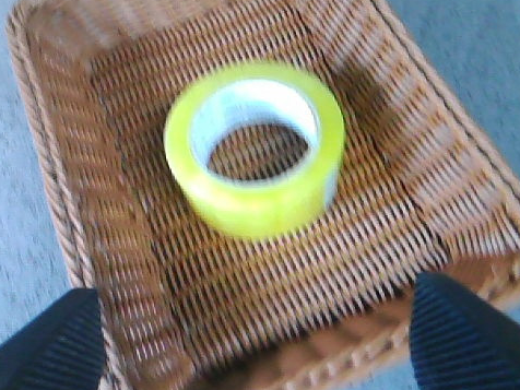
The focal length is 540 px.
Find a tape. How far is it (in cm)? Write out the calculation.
Pixel: (241, 95)
Edge pixels: (171, 171), (343, 128)
Size in the image = √((343 - 171)² + (171 - 128)²) = 177 px
True size ≈ 10.4 cm
Distance from the camera = focal length · true size / size in the image = 540 · 10.4 / 177 = 31.7 cm
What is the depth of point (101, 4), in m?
0.391
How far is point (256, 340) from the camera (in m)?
0.316
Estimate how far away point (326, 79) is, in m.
0.387
